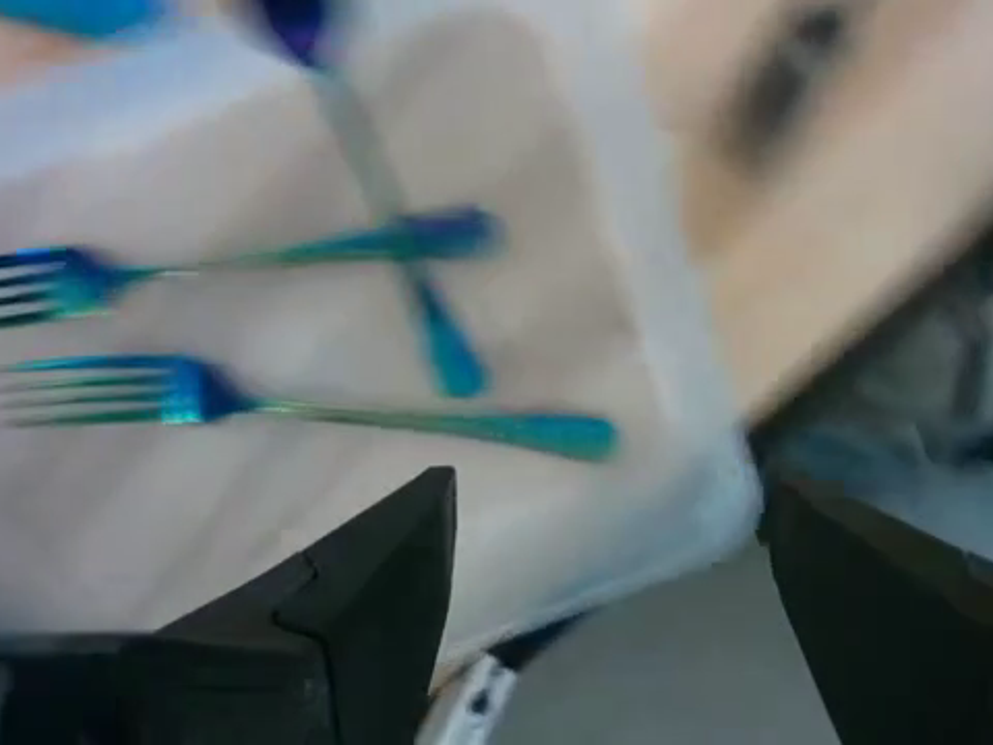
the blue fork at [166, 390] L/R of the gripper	Left.
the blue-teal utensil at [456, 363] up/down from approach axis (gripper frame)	25 mm down.
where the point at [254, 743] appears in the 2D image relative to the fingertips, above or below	Below.
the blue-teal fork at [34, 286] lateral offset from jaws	185 mm left.
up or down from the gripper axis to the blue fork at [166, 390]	Down.
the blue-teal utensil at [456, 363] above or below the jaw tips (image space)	Above.
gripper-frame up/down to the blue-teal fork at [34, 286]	8 mm up.
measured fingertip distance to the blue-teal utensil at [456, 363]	151 mm.
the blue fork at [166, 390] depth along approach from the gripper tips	127 mm.
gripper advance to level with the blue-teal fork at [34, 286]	123 mm.
